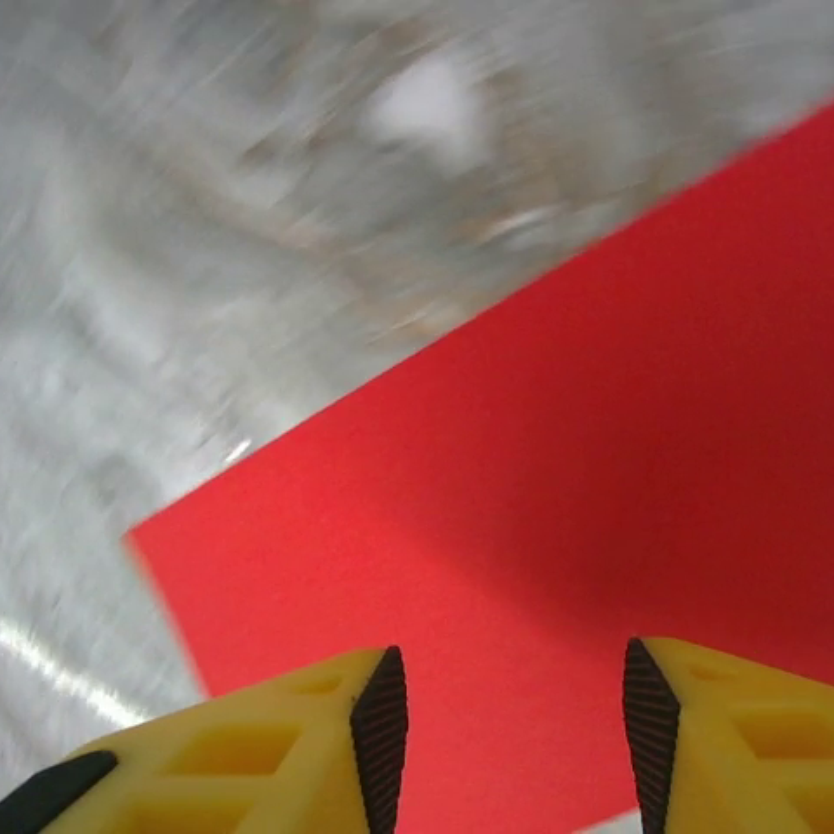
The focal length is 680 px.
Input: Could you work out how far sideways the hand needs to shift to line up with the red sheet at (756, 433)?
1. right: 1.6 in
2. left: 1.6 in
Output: 1
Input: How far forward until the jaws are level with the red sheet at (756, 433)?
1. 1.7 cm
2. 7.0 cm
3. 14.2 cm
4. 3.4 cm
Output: 4
